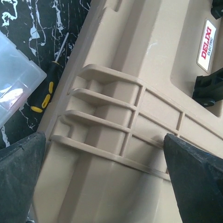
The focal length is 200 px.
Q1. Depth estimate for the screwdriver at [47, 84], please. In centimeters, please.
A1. 30.6

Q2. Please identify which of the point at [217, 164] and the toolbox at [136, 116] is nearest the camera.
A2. point at [217, 164]

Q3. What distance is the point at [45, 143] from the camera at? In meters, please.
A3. 0.146

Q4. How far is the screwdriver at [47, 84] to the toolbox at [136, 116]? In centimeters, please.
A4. 20.8

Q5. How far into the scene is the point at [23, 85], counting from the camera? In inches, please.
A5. 10.4

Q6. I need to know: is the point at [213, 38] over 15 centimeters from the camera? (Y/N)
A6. Y

